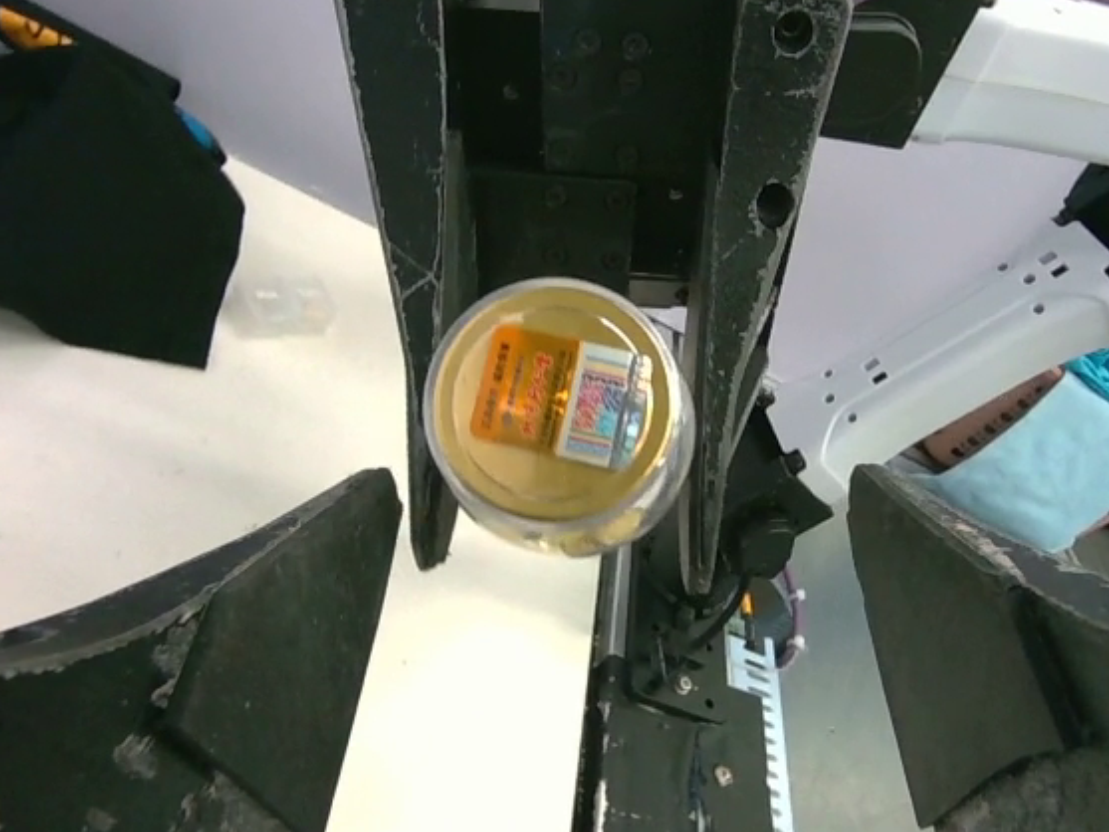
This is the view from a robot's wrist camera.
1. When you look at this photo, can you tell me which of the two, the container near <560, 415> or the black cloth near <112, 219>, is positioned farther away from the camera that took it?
The black cloth is the farther one.
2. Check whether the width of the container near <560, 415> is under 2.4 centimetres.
no
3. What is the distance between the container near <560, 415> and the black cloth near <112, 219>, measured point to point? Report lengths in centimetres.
Estimated: 44.3 centimetres.
